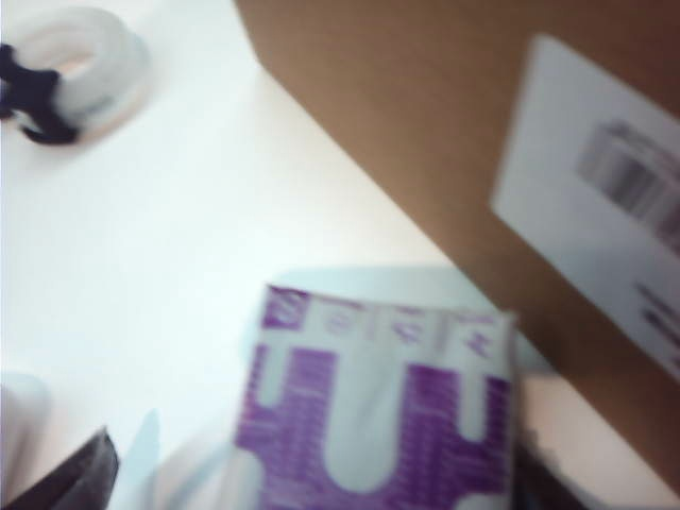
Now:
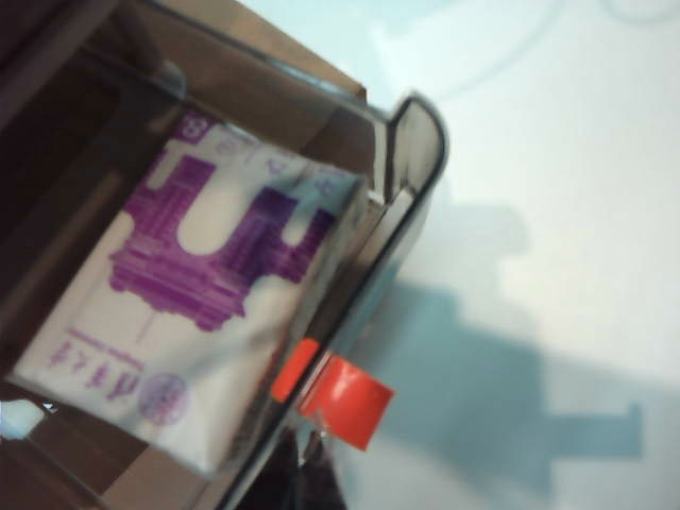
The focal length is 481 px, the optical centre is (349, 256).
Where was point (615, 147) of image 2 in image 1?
out of view
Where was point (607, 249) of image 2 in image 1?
out of view
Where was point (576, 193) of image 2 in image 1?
out of view
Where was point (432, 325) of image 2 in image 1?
out of view
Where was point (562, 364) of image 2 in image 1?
out of view
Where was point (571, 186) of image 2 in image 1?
out of view
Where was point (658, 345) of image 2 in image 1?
out of view
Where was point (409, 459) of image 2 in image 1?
out of view
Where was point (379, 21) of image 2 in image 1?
out of view
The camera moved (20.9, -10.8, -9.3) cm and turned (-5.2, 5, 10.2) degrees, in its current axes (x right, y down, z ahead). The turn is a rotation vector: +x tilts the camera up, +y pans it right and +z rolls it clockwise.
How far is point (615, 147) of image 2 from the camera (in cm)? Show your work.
Match in image 1: out of view, so can't triangulate
Estimated depth ≈ 24.8 cm
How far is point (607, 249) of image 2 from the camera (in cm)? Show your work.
Match in image 1: out of view, so can't triangulate
Estimated depth ≈ 23.0 cm
